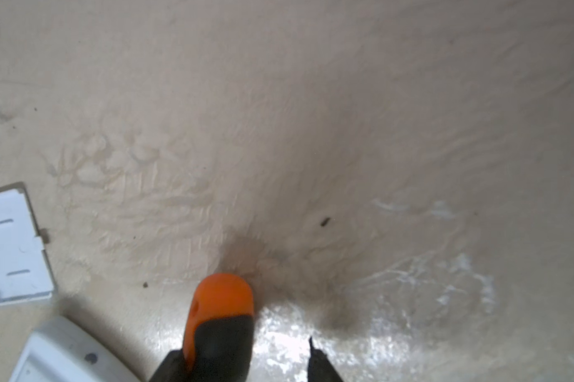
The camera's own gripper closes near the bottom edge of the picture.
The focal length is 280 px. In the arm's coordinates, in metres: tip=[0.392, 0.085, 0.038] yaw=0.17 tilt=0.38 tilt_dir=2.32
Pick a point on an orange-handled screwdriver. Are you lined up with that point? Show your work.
Orange-handled screwdriver: pixel (219, 329)
Going straight down, the gripper lands at: (243, 371)
Offset right in the image ≈ -0.006 m
Offset up in the image ≈ 0.017 m
Image right, in the arm's axes = (cos(yaw), sin(yaw)) = (cos(0.17), sin(0.17)) = (0.986, 0.169)
Image up, in the arm's axes = (-sin(yaw), cos(yaw)) = (-0.169, 0.986)
Move = offset right * image right + offset up * image up = -0.006 * (0.986, 0.169) + 0.017 * (-0.169, 0.986) = (-0.009, 0.016) m
Goal = tip + move = (0.392, 0.085) + (-0.009, 0.016) = (0.383, 0.101) m
Distance to move = sqrt((-0.009)^2 + 0.016^2) = 0.018 m
Lined up (within 0.02 m)? 0.018 < 0.02, so yes
